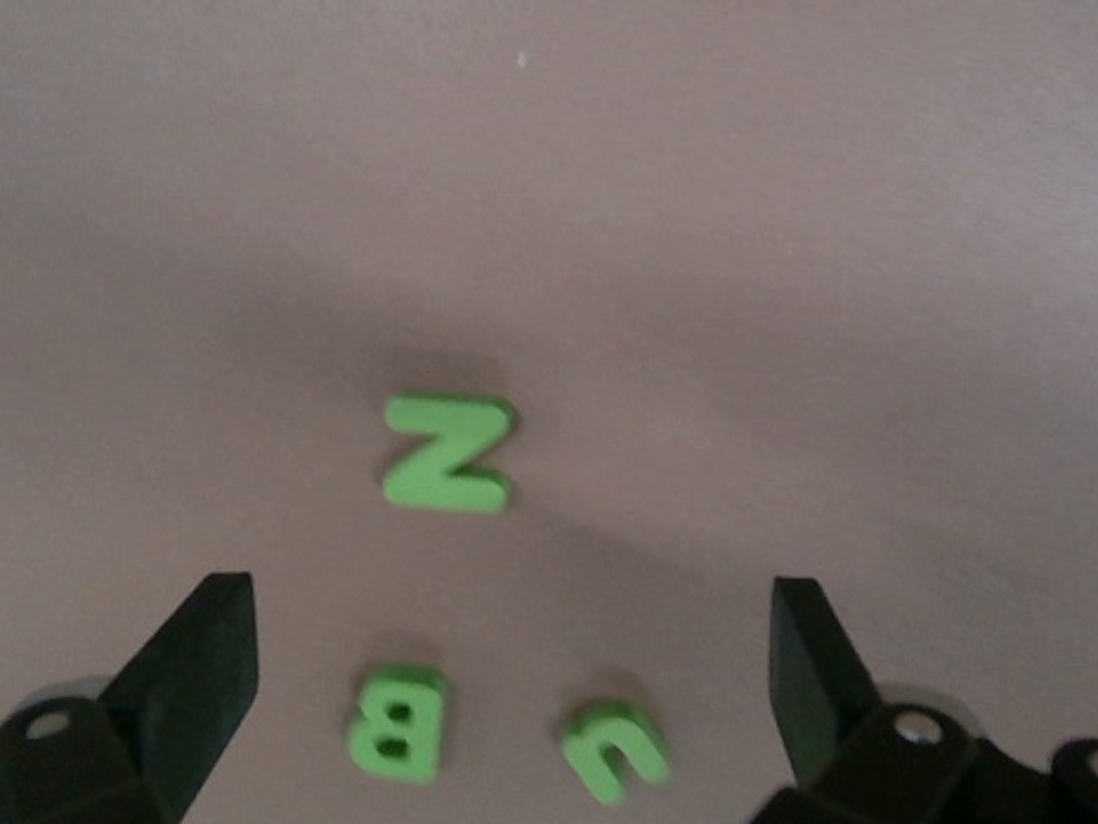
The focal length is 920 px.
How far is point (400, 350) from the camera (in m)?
0.242
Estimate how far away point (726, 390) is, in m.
0.239
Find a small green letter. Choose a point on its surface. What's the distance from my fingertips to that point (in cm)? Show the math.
Where the fingertips would meet: at (512, 632), depth ~ 16.4 cm
Small green letter: at (397, 735), depth ~ 25.5 cm
Forward = object depth - fingertip depth = 25.5 - 16.4 = 9.1 cm
Right of the fingertips ~ -3.8 cm
Down from the fingertips ~ 6.4 cm
Total distance = sqrt(forward**2 + right**2 + down**2) = sqrt(9.1**2 + (-3.8)**2 + 6.4**2) = 11.8 cm
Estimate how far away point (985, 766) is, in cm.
10.5
